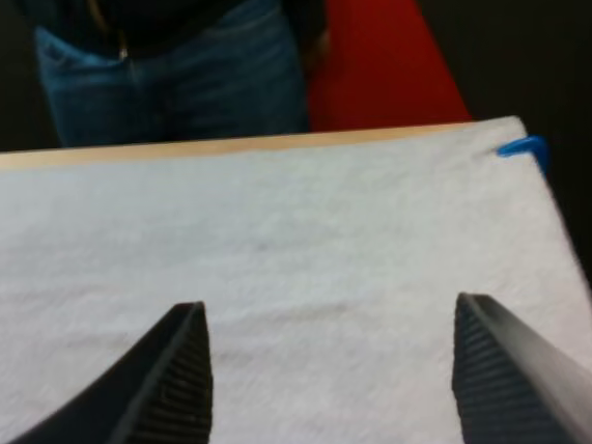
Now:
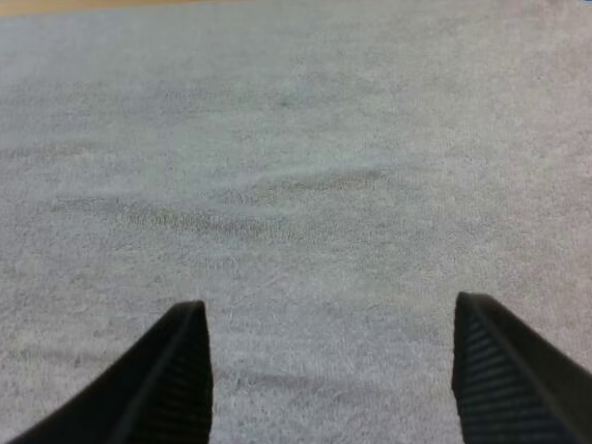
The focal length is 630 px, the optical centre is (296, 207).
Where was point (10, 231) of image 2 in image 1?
[28, 368]
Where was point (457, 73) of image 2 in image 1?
[404, 219]
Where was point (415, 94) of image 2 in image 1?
[371, 238]
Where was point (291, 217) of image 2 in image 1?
[276, 346]
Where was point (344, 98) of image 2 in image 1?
[313, 241]
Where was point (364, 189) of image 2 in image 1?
[335, 320]
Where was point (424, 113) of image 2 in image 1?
[379, 254]
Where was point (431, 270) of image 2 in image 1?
[394, 388]
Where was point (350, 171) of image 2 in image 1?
[322, 305]
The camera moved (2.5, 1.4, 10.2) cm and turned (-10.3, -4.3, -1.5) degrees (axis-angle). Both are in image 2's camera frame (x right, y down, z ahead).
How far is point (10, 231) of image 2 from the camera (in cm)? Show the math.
Match in image 1: (28, 368)
Lens distortion: small
Without the rotation = (28, 368) rotated by (10.3, 4.3, 1.5) degrees = (86, 243)
Disparity in x = 86 - 10 = 76 px
Pixels from centre = 86 - 296 = -210 px
Depth = (focal length * move right - pixels from centre * move ahead) / disparity = (630 * 2.5 - (-210) * 10.2) / 76 = (1575 - (-2142)) / 76 = 3717 / 76 = 48.9 cm
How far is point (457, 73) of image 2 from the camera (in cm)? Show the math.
Match in image 1: (404, 219)
Lens distortion: small
Without the rotation = (404, 219) rotated by (10.3, 4.3, 1.5) degrees = (456, 108)
Disparity in y = 108 - 73 = 35 px
Pixels from centre = 108 - 207 = -99 px
Depth = (focal length * move down - pixels from centre * move ahead) / disparity = (630 * 1.4 - (-99) * 10.2) / 35 = (882 - (-1009.8)) / 35 = 1891.8 / 35 = 54.1 cm
